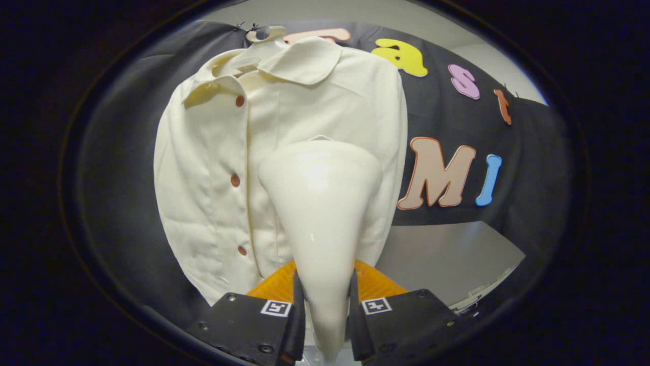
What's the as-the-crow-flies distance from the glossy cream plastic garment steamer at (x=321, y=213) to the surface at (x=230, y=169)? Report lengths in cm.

My estimate is 11.7 cm.

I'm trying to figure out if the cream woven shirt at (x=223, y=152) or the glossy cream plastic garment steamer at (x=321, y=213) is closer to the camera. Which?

The glossy cream plastic garment steamer is in front.

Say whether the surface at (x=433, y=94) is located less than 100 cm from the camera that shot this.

Yes.

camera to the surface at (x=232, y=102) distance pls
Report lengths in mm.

Looks like 125 mm.

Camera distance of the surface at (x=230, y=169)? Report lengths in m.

Its depth is about 0.147 m.

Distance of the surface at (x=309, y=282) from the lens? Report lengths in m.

It's about 0.089 m away.

